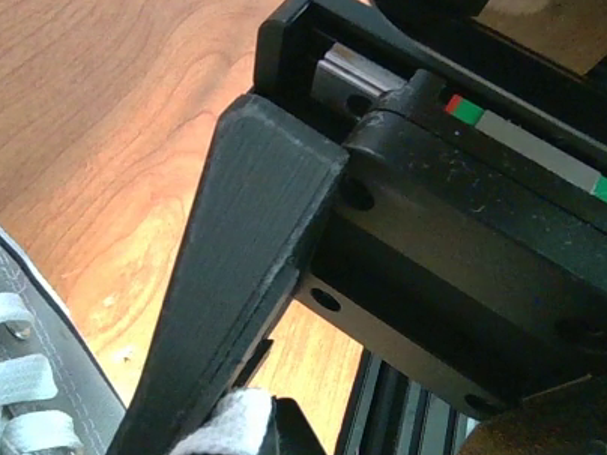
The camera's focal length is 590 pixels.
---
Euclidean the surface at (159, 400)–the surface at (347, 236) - 5 centimeters
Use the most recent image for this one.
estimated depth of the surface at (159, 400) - 8 centimeters
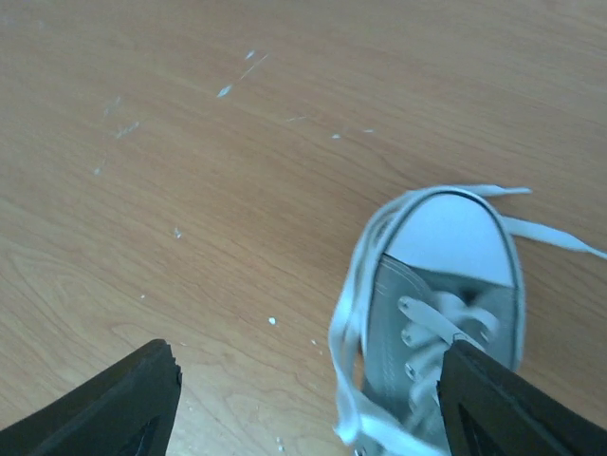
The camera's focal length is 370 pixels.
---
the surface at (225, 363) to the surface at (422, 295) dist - 13 centimeters
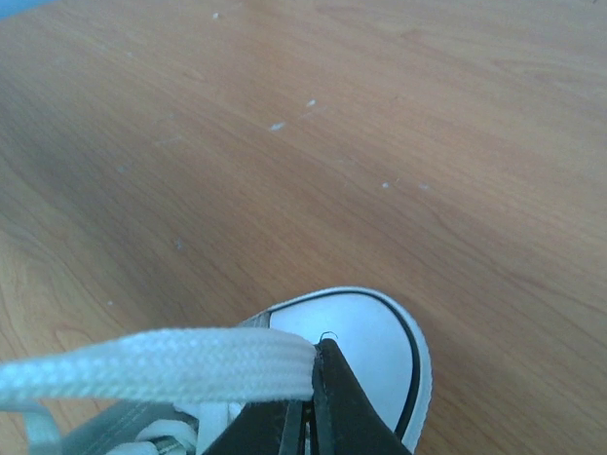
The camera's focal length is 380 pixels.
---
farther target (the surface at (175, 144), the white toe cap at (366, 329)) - the surface at (175, 144)
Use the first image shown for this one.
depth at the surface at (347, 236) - 12 centimeters
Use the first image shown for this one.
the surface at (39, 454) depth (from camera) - 12 centimeters
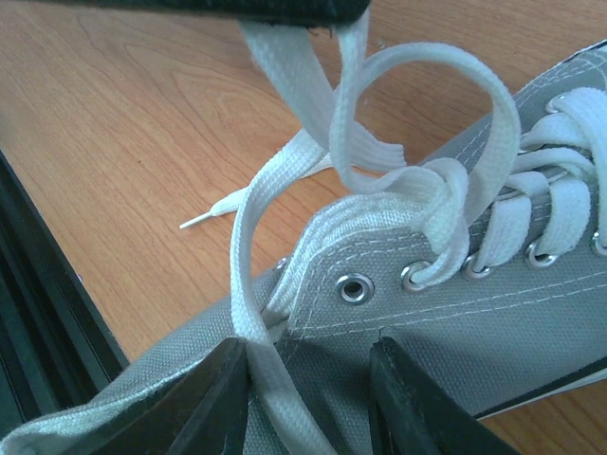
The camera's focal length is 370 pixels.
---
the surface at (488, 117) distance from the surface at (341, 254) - 7 centimeters
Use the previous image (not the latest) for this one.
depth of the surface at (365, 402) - 6 centimeters
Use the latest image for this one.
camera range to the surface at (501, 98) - 8 centimeters
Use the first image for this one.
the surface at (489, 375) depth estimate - 12 centimeters
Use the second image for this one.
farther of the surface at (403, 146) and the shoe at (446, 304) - the surface at (403, 146)
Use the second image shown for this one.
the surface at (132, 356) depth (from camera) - 8 centimeters
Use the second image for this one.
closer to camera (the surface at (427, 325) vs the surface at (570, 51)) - the surface at (427, 325)
